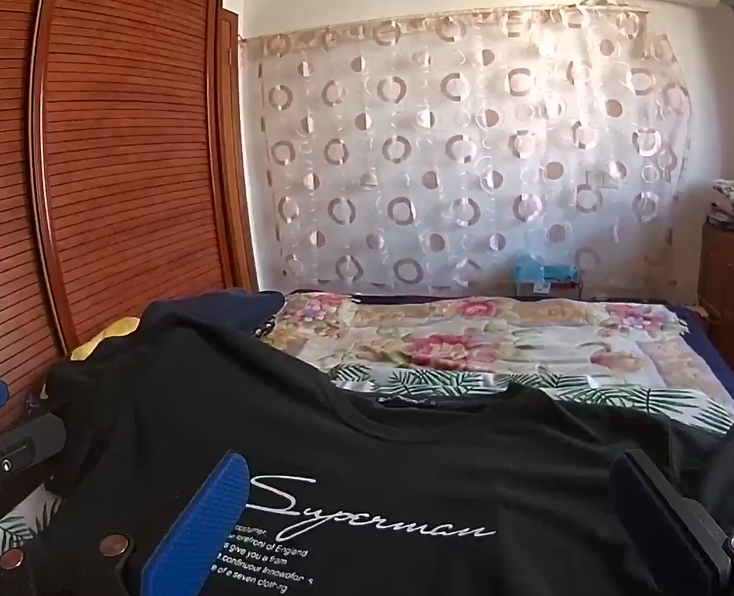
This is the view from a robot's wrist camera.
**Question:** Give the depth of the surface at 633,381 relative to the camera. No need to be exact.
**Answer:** Somewhere near 86 centimetres.

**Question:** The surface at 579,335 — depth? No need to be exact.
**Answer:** Depth: 113 centimetres.

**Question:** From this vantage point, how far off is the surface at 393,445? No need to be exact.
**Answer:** It's about 36 centimetres away.

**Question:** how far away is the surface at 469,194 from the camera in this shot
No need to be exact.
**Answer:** Its depth is about 200 centimetres.

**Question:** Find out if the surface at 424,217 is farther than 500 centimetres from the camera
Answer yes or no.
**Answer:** no

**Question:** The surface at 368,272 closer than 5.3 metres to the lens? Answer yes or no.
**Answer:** yes

